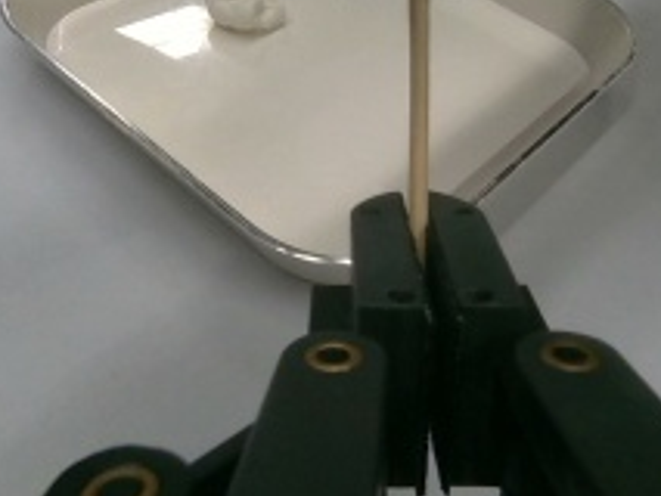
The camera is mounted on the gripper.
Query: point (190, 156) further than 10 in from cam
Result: Nope
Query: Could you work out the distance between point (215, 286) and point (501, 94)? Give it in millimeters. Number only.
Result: 109
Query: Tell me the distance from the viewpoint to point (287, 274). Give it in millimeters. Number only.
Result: 161
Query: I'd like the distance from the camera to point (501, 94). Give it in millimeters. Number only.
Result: 206
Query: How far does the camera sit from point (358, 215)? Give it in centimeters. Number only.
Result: 9.9
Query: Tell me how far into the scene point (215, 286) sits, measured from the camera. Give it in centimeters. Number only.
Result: 15.8
